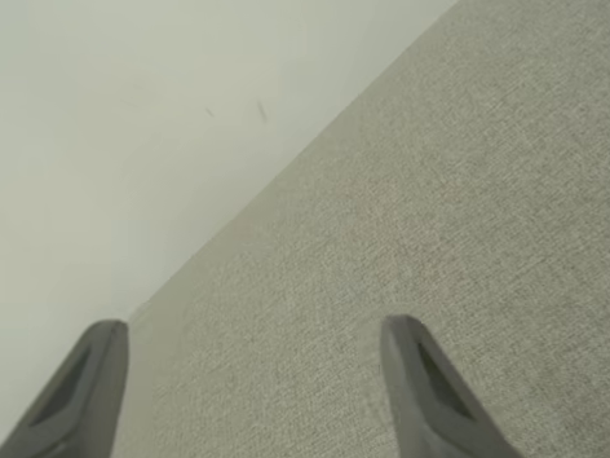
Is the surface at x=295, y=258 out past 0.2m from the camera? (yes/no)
Yes

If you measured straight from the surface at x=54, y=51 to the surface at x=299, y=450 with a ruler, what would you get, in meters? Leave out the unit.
0.466

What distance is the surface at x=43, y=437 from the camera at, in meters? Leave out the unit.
0.081

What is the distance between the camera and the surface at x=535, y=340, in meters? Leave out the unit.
0.190

